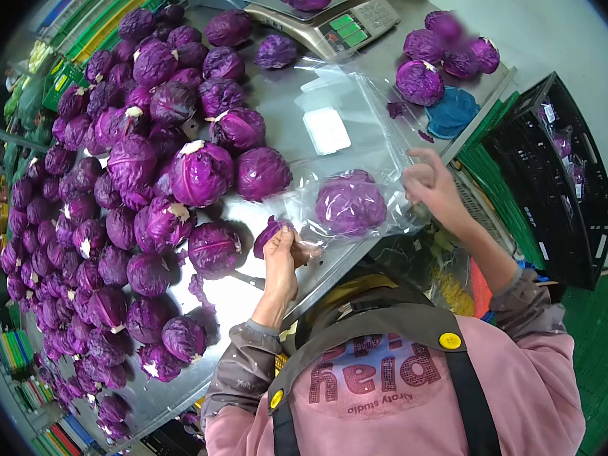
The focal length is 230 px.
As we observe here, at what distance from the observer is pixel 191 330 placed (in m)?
0.408

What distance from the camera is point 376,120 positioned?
0.462 meters

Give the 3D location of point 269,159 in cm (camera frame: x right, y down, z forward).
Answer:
(-5.7, -11.4, 37.5)

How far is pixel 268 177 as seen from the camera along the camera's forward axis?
37.8 cm

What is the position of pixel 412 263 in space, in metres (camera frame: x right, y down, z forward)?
(0.611, 0.197, 1.205)

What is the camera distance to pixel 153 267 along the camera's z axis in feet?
1.367

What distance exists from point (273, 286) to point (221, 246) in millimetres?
130

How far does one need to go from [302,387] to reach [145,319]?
39.3 centimetres

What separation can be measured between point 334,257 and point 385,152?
0.250m

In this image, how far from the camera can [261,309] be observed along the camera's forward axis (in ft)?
1.075

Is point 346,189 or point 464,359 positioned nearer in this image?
point 464,359

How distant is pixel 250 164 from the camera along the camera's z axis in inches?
14.67

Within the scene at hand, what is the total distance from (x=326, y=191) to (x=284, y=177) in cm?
7.8

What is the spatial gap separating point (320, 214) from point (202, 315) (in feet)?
1.135

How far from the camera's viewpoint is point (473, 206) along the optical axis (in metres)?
0.757

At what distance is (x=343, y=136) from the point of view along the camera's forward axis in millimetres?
456

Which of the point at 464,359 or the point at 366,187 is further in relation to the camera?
the point at 366,187

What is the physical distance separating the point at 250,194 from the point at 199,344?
335mm

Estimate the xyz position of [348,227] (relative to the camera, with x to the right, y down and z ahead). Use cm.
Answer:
(7.0, 0.0, 35.9)

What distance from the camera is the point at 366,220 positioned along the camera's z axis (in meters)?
0.358
